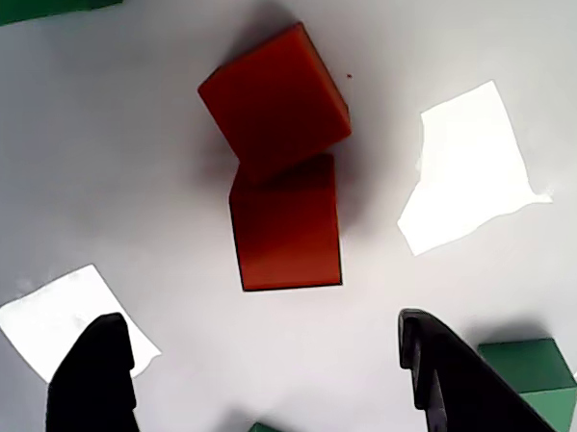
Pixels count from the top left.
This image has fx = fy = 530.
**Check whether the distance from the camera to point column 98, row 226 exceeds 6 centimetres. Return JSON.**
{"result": true}

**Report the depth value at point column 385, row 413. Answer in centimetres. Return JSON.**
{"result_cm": 14.0}

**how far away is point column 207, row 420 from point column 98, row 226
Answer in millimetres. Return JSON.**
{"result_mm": 64}

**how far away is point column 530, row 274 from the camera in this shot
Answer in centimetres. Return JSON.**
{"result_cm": 12.4}

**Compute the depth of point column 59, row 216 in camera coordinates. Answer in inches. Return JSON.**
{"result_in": 4.6}

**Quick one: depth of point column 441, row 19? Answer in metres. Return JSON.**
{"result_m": 0.103}

